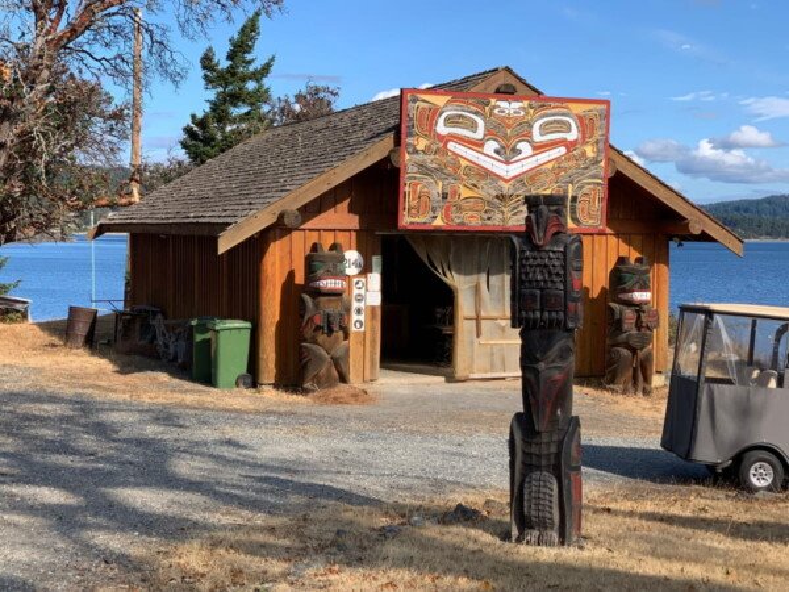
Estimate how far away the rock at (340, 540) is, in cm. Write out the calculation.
Edges: (339, 528), (339, 552)
Real span: about 17.5 cm
Span in the image = 552 - 528 = 24 px
Focal length: about 990 px
Depth = focal length * real span / span in the image = 990 * 17.5 / 24 = 721.9 cm
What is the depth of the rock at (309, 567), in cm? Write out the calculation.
Edges: (290, 575), (324, 562)
Real span: about 25.8 cm
Span in the image = sqrt((324 - 290)^2 + (575 - 562)^2) = 36 px
Depth = focal length * real span / span in the image = 990 * 25.8 / 36 = 709.5 cm
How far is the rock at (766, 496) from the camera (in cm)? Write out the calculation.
Edges: (753, 493), (780, 496)
Real span: about 28.6 cm
Span in the image = sqrt((780 - 753)^2 + (496 - 493)^2) = 27 px
Depth = focal length * real span / span in the image = 990 * 28.6 / 27 = 1048.7 cm
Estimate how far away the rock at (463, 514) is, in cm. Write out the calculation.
Edges: (441, 519), (484, 516)
Real span: about 36.4 cm
Span in the image = sqrt((484 - 441)^2 + (519 - 516)^2) = 43 px
Depth = focal length * real span / span in the image = 990 * 36.4 / 43 = 838.0 cm
